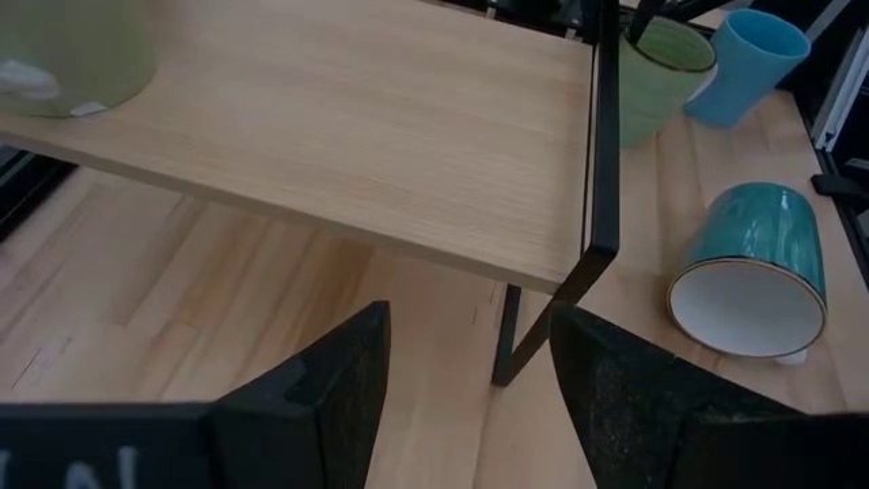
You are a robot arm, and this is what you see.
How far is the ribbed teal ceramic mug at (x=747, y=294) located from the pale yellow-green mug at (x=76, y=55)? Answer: approximately 16.4 in
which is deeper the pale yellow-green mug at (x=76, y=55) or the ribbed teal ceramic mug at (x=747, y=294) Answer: the ribbed teal ceramic mug
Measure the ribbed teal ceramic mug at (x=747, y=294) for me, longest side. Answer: approximately 5.5 in
